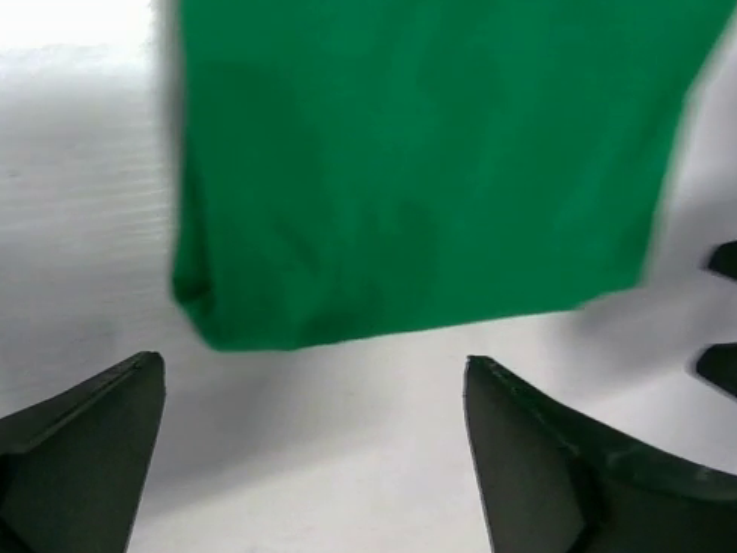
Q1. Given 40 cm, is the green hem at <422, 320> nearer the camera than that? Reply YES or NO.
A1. YES

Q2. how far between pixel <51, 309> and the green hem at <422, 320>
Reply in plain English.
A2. Best guess: 12.7 cm.

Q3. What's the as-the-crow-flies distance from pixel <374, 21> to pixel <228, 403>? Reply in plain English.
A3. That's roughly 13.6 cm.

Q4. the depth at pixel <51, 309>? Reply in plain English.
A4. Pixel <51, 309> sits about 17.1 cm away.

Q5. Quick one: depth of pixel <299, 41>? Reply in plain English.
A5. Looks like 17.2 cm.

